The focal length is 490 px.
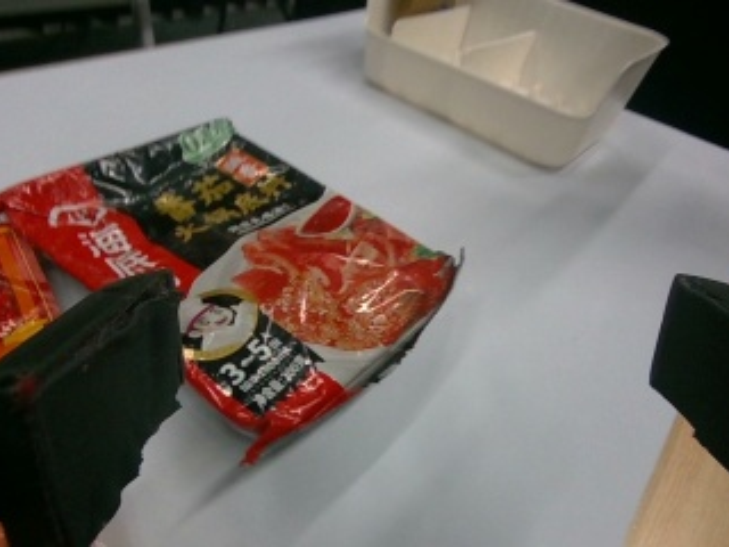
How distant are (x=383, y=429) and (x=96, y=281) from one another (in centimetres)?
13.8

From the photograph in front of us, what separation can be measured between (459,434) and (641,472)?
81 millimetres

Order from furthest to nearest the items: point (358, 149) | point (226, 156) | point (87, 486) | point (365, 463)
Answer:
1. point (358, 149)
2. point (226, 156)
3. point (365, 463)
4. point (87, 486)

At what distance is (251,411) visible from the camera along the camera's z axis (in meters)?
0.169

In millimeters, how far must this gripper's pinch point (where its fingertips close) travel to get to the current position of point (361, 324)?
94

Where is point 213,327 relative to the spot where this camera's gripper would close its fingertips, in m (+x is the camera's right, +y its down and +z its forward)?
(-0.069, 0.014, 0.076)

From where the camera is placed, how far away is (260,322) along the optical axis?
0.192 meters

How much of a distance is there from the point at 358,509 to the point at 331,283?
0.293 feet

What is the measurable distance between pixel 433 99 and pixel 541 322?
23.8 centimetres

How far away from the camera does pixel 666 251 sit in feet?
1.120

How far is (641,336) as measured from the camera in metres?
0.275

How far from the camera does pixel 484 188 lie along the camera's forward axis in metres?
0.364

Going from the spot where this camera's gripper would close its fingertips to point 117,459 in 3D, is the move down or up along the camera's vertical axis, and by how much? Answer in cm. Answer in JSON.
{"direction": "down", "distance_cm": 2.0}

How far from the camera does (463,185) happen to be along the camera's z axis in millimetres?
363

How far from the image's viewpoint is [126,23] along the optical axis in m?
2.047

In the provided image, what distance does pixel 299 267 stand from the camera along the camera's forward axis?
0.707ft

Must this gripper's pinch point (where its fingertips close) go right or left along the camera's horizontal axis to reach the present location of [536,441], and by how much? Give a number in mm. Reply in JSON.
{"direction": "right", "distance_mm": 64}

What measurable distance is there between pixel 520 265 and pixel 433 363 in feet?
0.339

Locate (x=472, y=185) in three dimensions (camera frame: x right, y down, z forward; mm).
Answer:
(80, -65, 365)

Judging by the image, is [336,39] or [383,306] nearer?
[383,306]

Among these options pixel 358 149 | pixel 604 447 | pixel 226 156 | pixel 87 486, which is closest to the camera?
pixel 87 486

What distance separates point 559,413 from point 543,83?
36.3 cm

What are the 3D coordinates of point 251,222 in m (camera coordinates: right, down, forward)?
(-0.060, -0.027, 0.263)

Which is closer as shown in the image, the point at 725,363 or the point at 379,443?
the point at 725,363

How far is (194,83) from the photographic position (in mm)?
418

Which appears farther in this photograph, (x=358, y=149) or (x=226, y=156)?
(x=358, y=149)

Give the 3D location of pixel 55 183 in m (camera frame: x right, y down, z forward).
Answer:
(-0.154, -0.045, 0.247)
